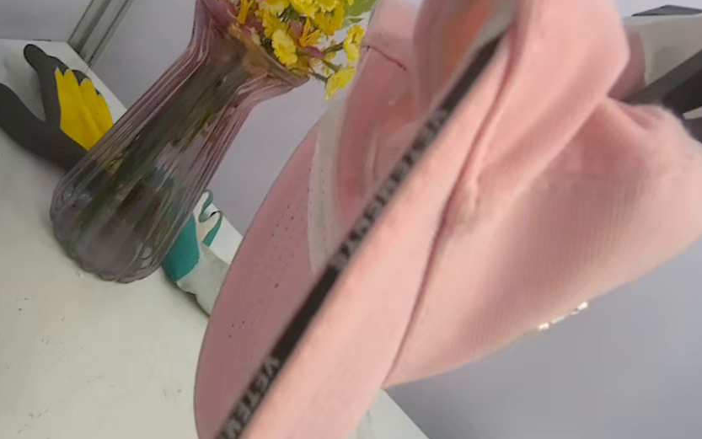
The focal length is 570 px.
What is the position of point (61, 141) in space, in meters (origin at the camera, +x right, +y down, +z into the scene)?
(-0.255, -0.064, 0.471)

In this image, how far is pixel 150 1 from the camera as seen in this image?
0.680 m

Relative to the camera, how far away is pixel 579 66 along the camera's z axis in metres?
0.102

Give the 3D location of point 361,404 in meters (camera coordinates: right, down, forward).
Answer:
(0.001, 0.031, 0.100)

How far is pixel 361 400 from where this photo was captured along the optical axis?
0.330 ft

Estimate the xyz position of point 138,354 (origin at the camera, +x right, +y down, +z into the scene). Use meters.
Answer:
(-0.163, 0.096, 0.410)

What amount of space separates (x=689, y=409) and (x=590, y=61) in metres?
0.717

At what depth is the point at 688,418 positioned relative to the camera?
2.286ft

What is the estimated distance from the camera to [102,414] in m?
0.350

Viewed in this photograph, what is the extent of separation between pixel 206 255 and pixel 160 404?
0.165 meters

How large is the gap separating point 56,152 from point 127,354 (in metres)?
0.188

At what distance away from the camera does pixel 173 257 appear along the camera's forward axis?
0.499 meters

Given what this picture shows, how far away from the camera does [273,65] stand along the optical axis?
1.202 feet

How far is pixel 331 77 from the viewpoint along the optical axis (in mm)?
385

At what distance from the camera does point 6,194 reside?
414 millimetres
